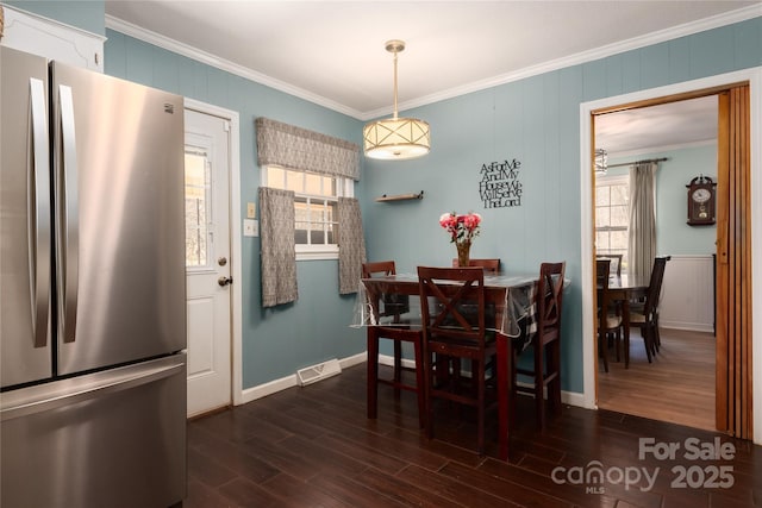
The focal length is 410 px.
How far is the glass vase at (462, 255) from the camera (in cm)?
299.2
